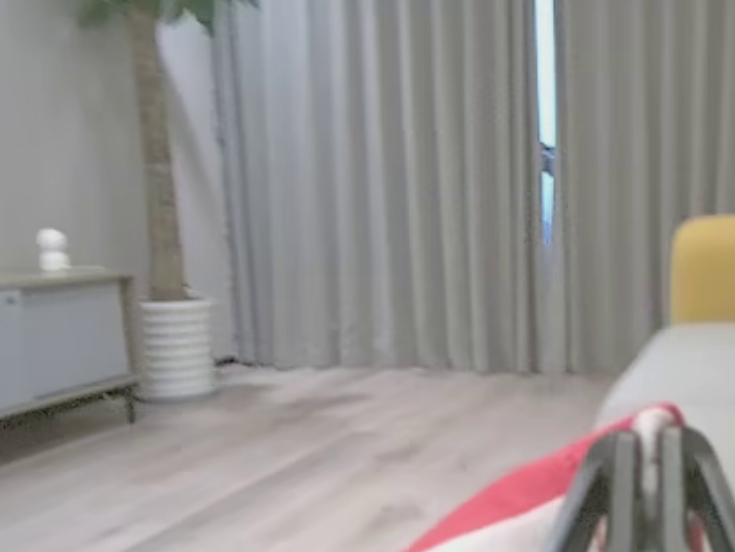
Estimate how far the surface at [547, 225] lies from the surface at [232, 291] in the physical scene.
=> 1.42 metres
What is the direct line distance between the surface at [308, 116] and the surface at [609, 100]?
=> 1.26 metres
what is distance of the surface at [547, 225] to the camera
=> 3.57 metres
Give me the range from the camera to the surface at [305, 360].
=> 4.02 metres
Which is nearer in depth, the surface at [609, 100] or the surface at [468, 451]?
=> the surface at [468, 451]
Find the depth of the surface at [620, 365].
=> 3.45 metres
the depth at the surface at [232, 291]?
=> 4.15 metres
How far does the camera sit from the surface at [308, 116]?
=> 3.96 metres
